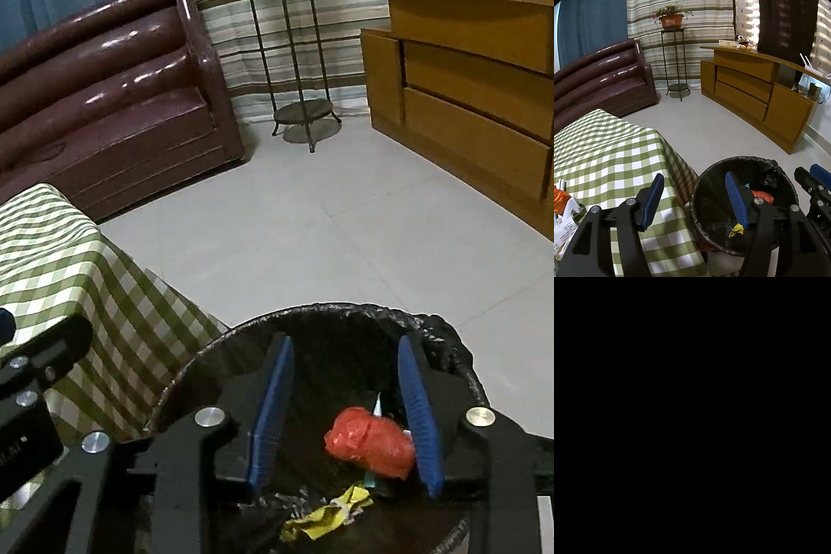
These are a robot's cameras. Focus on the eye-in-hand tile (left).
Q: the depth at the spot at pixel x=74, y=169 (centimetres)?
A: It's about 141.3 cm away.
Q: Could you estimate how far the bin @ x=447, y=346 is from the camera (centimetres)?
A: Roughly 23.0 cm from the viewpoint.
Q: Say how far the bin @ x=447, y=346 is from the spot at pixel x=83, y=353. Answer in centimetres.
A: I get 20.9 cm.
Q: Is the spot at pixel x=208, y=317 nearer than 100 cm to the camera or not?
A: yes
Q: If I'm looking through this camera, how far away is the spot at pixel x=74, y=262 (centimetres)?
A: It's roughly 26.5 cm from the lens.
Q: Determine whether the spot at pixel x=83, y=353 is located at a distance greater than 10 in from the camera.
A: no
